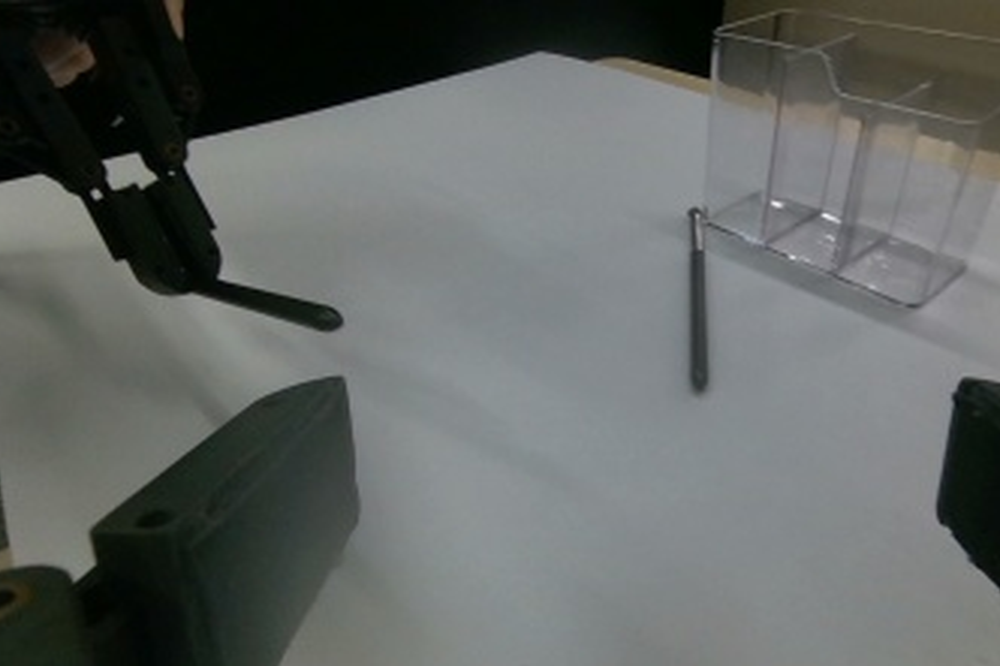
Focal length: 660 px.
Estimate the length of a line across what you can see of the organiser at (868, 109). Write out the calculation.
Actual size ≈ 12.9 cm
Edges: (709, 136), (995, 178)
Size in pixels = √((995 − 709)² + (178 − 136)²) = 289 px
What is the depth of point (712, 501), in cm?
21.5
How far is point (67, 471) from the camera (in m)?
0.24
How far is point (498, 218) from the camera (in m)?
0.38
